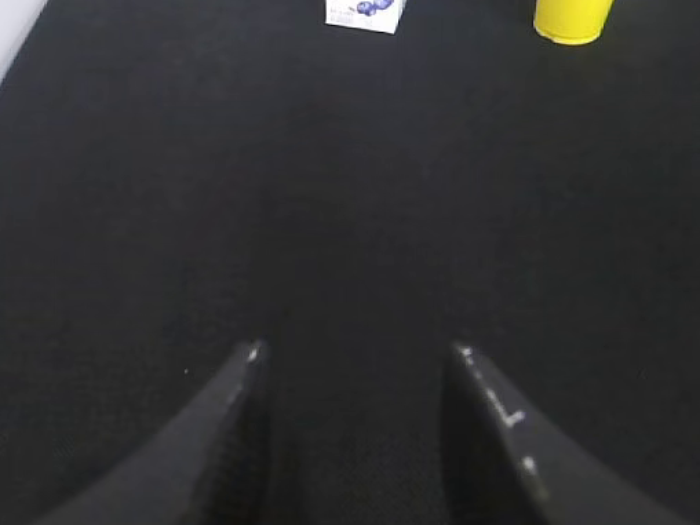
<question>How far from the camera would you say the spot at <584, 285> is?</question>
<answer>roughly 34.1 centimeters</answer>
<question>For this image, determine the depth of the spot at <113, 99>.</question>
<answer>roughly 43.7 centimeters</answer>
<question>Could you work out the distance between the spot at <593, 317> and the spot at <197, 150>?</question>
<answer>roughly 24.1 centimeters</answer>
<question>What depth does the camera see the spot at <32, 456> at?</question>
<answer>roughly 29.2 centimeters</answer>
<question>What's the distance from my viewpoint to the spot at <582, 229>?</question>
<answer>roughly 36.3 centimeters</answer>
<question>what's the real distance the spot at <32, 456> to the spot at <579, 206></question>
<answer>roughly 29.4 centimeters</answer>
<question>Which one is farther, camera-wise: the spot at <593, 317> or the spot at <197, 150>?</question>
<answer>the spot at <197, 150></answer>
